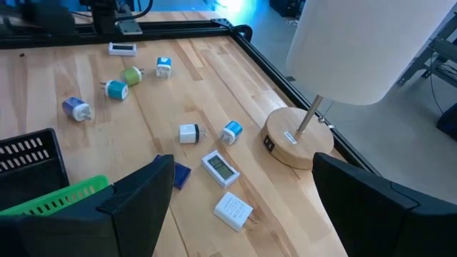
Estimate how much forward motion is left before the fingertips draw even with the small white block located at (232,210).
Still 177mm.

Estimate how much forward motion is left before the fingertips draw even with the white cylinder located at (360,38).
Still 180mm.

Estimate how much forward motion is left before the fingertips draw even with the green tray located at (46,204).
Still 127mm.

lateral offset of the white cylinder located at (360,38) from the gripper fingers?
That's 138mm to the right.

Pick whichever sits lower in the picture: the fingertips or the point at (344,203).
In the picture, the point at (344,203) appears lower than the fingertips.

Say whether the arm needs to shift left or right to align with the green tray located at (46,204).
Pretty sure it's left.

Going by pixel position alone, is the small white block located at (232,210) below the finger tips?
Yes.

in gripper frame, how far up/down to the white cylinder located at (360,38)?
Move the gripper 58mm up.

